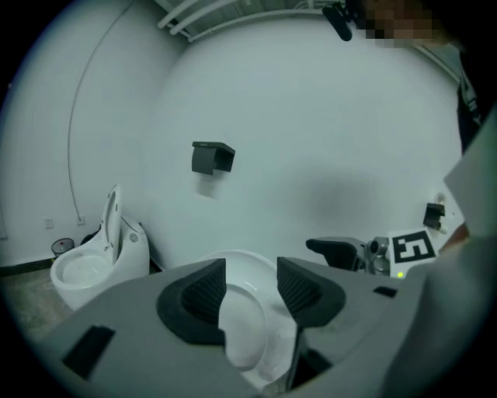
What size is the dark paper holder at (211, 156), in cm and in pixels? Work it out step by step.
Actual size ≈ 19.0 cm
Opposite edges: (192, 157), (233, 160)
Size in the image = √((233 − 192)² + (160 − 157)²) = 41 px
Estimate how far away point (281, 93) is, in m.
0.435
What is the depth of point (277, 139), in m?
0.460
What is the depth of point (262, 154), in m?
0.486
